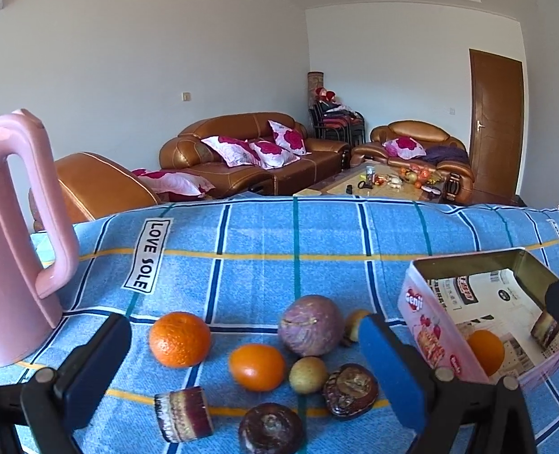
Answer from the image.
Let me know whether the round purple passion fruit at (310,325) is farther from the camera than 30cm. no
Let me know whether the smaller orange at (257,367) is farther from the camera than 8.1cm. yes
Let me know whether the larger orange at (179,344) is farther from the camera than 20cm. no
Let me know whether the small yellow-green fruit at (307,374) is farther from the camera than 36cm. no
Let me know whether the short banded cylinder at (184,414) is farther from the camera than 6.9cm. yes
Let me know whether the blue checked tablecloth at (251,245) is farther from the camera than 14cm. yes
